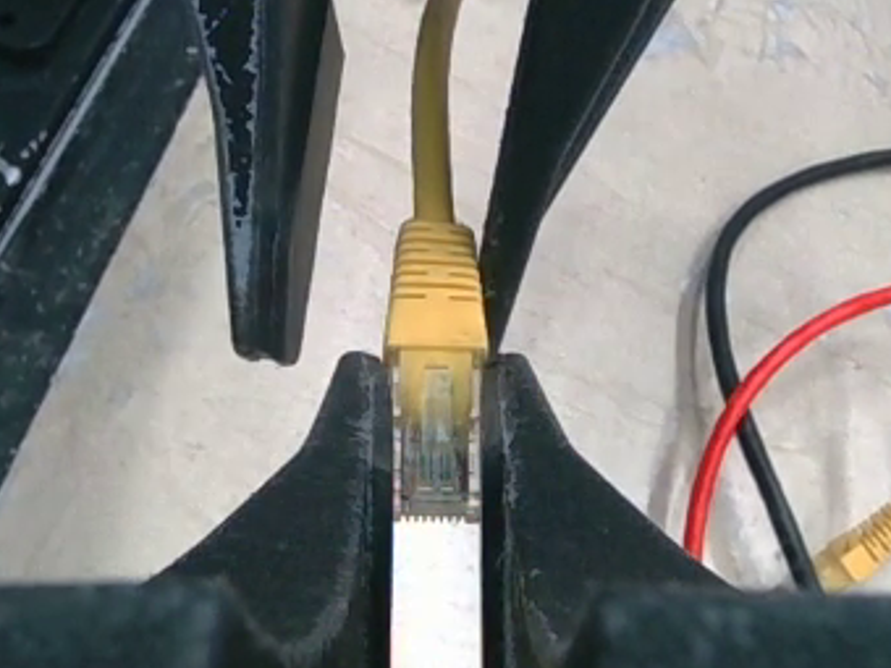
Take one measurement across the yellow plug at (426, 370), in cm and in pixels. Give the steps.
True size ~ 1.1 cm
Endpoints: (391, 370), (478, 370)
Size in the image = 478 - 391 = 87 px
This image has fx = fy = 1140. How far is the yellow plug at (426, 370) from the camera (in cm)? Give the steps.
Distance = focal length * true size / size in the image = 1140 * 1.1 / 87 = 14.4 cm
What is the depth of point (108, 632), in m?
0.034
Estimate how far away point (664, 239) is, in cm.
38.0
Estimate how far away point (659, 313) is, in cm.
36.3
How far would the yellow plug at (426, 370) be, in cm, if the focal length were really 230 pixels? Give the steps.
Distance = focal length * true size / size in the image = 230 * 1.1 / 87 = 2.9 cm
